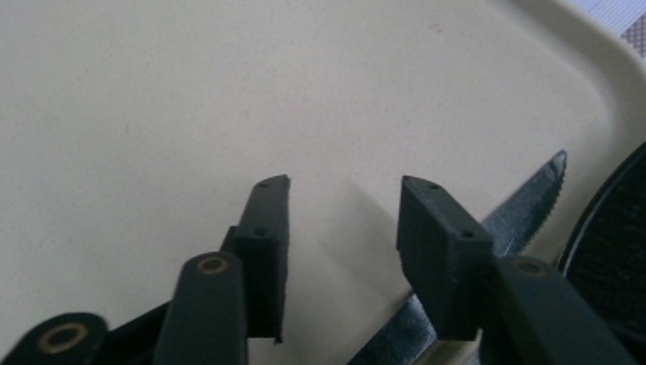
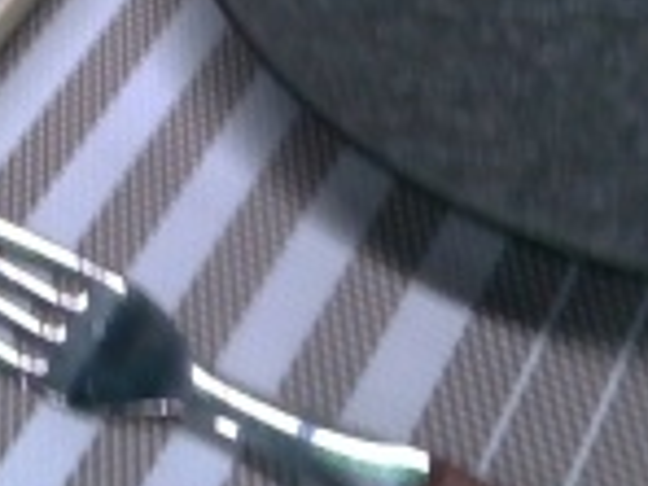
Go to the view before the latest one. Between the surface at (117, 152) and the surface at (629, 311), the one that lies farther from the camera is the surface at (117, 152).
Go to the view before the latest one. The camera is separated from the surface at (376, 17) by 14.8 cm.
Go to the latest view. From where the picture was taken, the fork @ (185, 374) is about 16.9 cm away.
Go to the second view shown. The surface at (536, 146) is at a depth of 16.8 cm.
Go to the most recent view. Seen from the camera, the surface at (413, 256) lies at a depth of 17.9 cm.
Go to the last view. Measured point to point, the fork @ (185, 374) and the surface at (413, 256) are 4.6 cm apart.
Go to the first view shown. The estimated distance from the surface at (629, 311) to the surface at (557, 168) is 4.8 cm.
